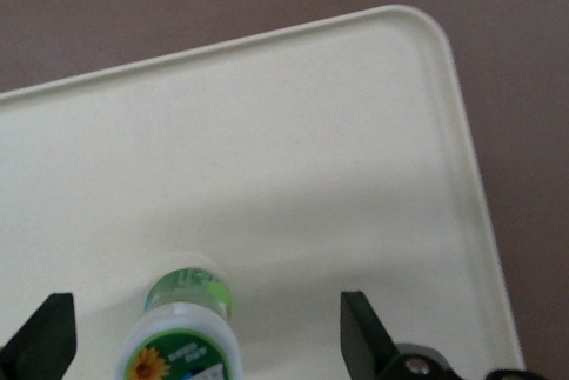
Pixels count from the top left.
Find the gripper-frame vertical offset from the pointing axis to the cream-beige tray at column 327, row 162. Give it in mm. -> It's 23 millimetres up in the gripper's frame.
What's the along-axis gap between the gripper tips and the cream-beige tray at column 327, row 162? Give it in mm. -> 128 millimetres forward.
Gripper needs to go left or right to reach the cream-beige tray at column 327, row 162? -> I'd say right.
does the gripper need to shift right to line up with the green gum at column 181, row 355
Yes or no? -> no
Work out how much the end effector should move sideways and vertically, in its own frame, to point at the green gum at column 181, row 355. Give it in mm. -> Go 14 millimetres left and 41 millimetres down.
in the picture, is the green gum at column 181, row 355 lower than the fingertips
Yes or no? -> Yes.
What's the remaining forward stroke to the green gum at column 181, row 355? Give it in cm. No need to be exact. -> Estimated 3 centimetres.
